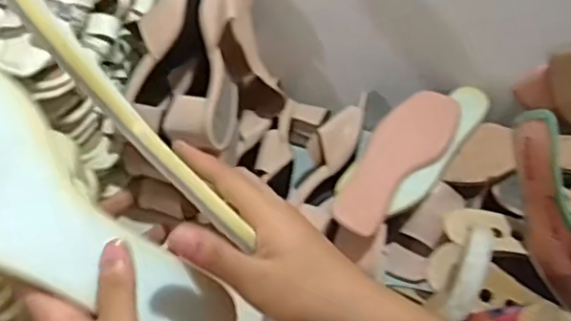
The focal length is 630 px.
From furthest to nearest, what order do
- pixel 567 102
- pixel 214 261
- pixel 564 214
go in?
1. pixel 567 102
2. pixel 564 214
3. pixel 214 261

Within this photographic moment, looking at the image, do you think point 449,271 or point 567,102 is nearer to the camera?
point 449,271

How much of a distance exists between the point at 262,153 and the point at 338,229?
136mm

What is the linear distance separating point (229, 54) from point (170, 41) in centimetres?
7.4

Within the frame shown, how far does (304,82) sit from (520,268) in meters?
0.37

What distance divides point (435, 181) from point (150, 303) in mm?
489

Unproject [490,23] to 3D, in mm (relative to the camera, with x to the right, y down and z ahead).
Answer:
(246, -165, 753)

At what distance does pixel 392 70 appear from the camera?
0.84 metres

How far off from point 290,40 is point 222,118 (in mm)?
194

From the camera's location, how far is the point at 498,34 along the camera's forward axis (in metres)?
0.76

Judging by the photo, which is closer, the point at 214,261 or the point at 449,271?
the point at 214,261

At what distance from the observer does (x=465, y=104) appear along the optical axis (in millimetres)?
779

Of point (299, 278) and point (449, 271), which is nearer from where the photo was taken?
point (299, 278)

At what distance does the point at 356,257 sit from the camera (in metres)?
0.72

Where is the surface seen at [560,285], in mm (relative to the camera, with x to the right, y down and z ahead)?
(297, 134, 676)

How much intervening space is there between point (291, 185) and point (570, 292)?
0.36 m

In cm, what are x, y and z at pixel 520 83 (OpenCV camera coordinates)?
(29.3, -9.6, 78.1)

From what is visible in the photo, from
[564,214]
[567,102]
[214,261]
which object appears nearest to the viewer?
[214,261]

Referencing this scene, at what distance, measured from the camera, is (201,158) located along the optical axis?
0.36m

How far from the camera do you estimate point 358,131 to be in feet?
2.65

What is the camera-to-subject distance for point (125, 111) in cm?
34.5

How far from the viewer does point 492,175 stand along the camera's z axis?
759 millimetres

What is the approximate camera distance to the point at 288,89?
885 mm
